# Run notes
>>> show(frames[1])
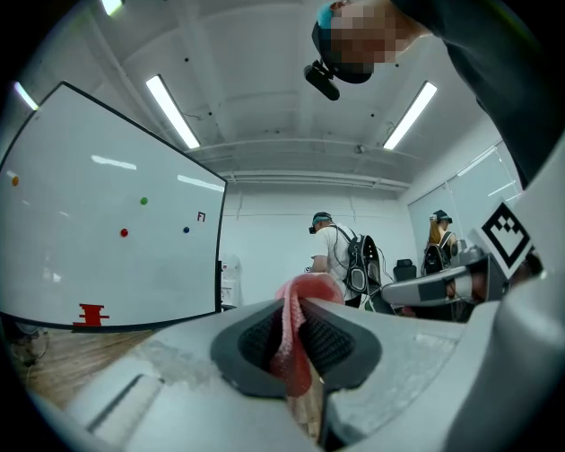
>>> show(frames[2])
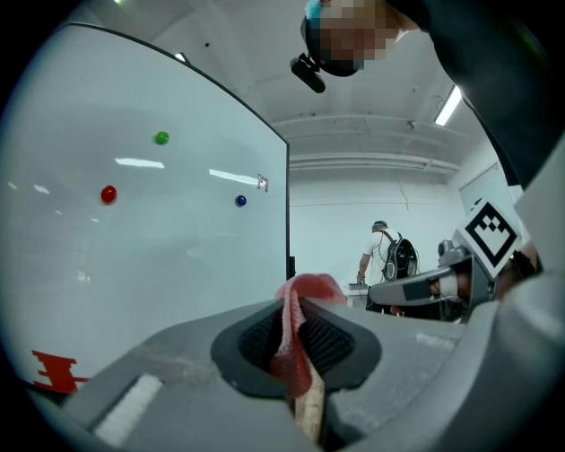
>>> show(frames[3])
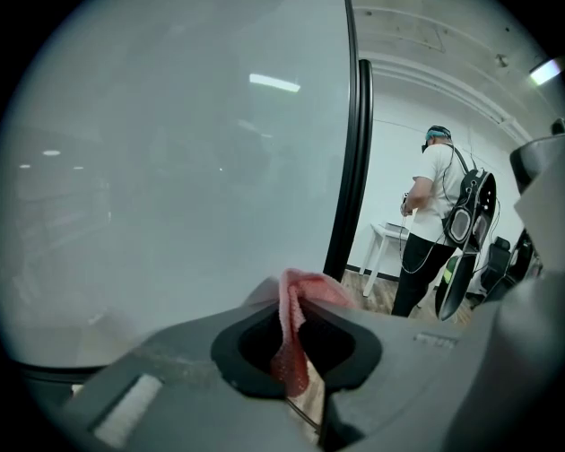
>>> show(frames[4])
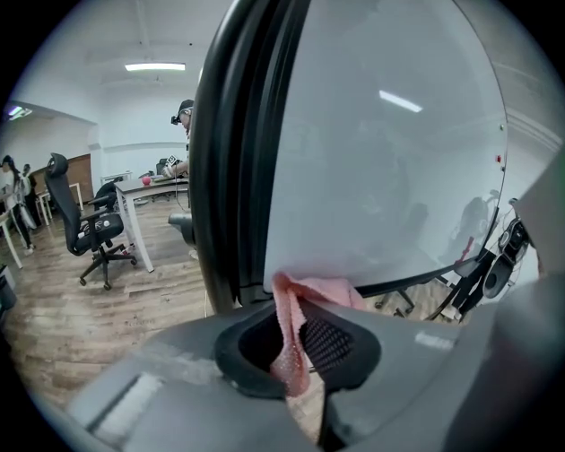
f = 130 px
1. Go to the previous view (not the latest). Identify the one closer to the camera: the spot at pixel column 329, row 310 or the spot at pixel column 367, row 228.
the spot at pixel column 329, row 310
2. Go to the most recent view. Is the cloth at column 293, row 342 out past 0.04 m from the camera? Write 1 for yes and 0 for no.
1
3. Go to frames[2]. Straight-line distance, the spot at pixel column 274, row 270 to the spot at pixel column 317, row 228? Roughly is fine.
2.0 m
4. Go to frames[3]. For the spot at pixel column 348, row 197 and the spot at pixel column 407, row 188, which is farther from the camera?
the spot at pixel column 407, row 188
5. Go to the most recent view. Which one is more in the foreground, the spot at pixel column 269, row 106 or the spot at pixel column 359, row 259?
the spot at pixel column 269, row 106
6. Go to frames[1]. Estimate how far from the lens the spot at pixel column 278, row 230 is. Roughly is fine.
2.7 m
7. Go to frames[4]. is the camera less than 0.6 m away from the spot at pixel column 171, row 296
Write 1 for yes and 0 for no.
0
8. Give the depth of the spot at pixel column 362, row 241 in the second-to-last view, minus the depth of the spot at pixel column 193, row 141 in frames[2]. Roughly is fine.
1.3 m
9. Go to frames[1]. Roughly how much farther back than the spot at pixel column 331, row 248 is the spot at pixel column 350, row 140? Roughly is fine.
1.5 m
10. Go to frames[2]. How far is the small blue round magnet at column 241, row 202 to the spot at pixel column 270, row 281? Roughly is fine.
0.3 m
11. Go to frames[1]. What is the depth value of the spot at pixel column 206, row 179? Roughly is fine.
0.8 m
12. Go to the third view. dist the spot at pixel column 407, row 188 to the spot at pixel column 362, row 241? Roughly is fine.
0.9 m
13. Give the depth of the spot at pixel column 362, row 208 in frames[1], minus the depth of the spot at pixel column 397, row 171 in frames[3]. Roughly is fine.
1.5 m
